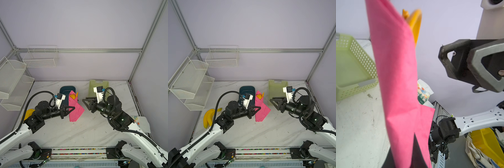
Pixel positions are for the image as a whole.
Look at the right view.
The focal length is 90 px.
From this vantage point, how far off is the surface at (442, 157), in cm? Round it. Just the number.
48
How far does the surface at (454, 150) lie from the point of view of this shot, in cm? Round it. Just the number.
57
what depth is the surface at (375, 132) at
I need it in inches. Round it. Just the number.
13
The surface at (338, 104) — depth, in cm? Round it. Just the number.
29
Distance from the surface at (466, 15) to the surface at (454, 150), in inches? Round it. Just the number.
28
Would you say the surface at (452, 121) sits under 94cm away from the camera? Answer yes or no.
Yes
